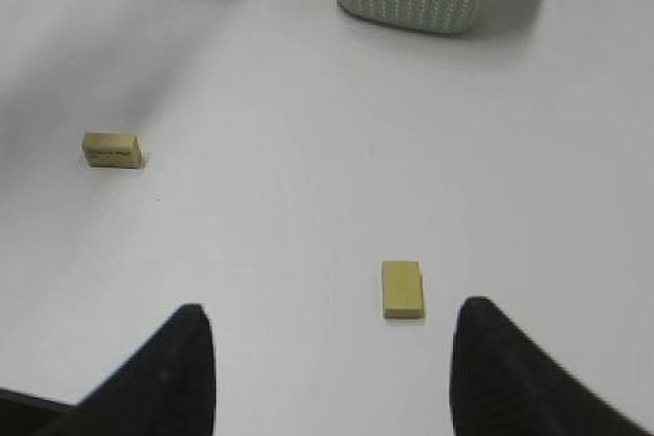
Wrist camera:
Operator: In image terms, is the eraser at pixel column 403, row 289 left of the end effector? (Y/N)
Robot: N
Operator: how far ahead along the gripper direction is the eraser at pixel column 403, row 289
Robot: About 0.224 metres, forward only.
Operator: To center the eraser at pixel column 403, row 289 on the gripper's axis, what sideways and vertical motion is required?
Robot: The gripper should go 0.041 metres to the right and 0.122 metres down.
